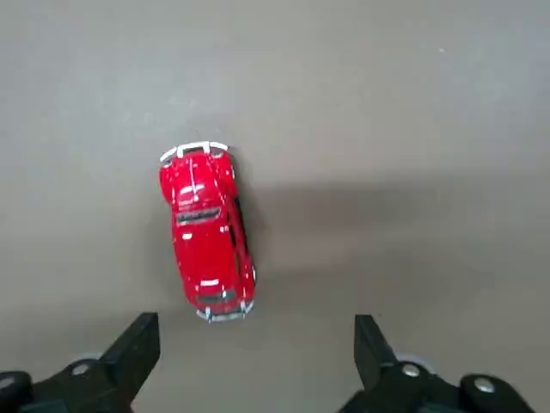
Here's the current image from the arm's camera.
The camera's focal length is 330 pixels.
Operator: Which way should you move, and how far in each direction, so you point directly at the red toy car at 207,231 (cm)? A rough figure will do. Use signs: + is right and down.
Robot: [-3, -3]
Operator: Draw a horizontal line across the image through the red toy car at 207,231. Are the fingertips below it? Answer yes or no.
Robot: yes
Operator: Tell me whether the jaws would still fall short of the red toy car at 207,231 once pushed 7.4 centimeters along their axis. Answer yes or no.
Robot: no
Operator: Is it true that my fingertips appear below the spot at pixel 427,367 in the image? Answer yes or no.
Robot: no
